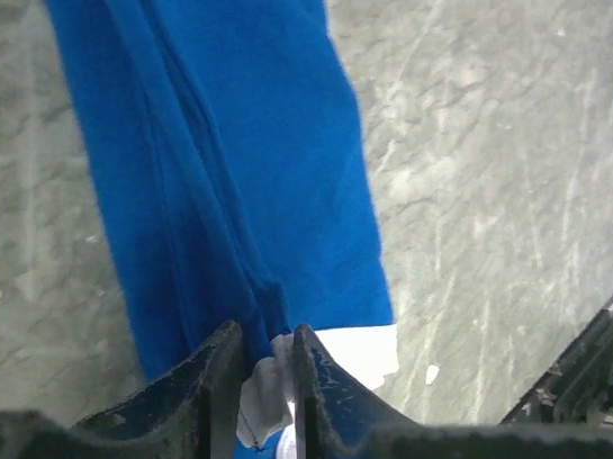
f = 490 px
Operator check: the blue cloth at (216, 104) left or right of TCP? Reply in plain English. -> In the photo, the blue cloth at (216, 104) is found to the left of the gripper.
Report the distance the blue cloth at (216, 104) lies ahead of the fingertips along the gripper's heading. Report lengths in millimetres. Reply in plain English. -> Only counting the approach direction, the blue cloth at (216, 104) is forward of the fingertip plane by 56 mm.
